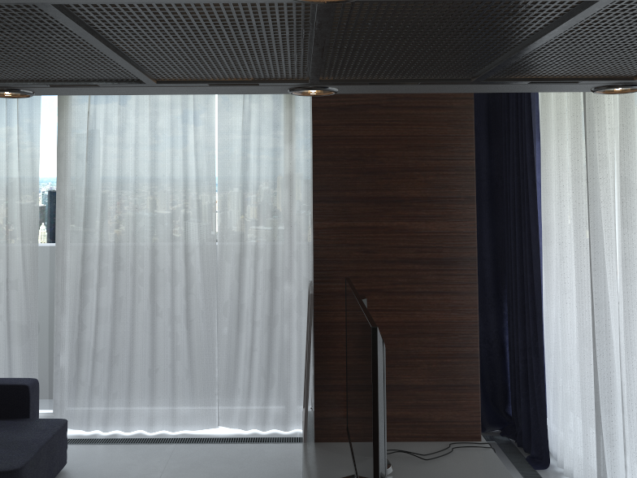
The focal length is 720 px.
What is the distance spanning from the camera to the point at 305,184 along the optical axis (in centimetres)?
513

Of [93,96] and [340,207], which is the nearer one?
[340,207]

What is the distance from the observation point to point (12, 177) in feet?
16.9

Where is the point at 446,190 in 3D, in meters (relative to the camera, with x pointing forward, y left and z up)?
(3.50, -0.62, 0.24)

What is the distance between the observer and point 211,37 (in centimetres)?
50

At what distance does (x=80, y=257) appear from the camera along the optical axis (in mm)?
5169

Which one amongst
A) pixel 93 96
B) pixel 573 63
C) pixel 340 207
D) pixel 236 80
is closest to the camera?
pixel 573 63

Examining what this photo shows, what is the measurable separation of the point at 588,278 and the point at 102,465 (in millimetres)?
3128

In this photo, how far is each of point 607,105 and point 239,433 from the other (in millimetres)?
3297

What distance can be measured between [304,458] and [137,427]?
7.52ft

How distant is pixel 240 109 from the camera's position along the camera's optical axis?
5.14m

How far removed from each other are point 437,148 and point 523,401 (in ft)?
7.06

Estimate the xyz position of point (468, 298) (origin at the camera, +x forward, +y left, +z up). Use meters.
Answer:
(3.54, -0.72, -0.28)

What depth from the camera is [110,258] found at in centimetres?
520

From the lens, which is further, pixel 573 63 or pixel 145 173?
pixel 145 173

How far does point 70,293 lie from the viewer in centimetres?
518

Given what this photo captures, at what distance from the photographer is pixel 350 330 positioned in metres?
3.14

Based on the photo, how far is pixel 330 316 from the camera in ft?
11.6

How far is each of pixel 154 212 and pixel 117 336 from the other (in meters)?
0.92

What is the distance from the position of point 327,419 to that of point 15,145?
3156mm

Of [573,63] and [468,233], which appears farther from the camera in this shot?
[468,233]

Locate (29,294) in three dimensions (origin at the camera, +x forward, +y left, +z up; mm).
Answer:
(5211, 2081, -397)

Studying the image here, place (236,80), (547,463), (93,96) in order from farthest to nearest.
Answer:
(93,96) → (547,463) → (236,80)
